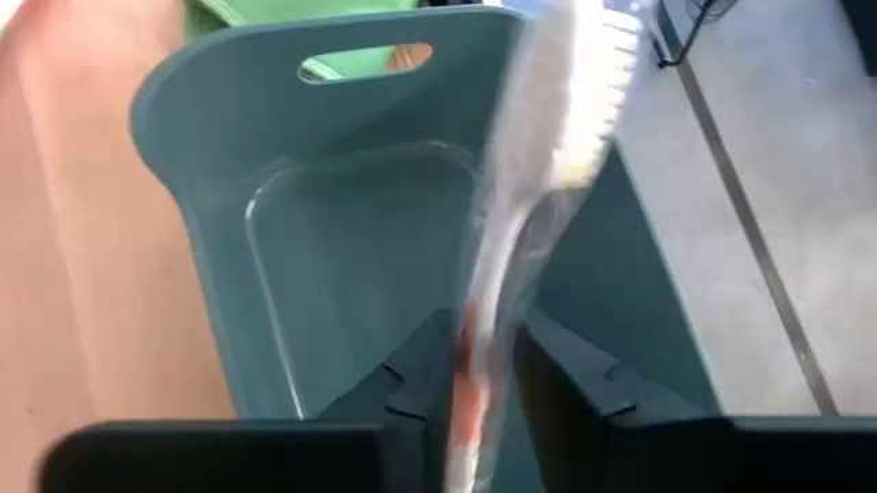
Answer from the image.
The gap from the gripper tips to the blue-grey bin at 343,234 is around 10.4 cm.
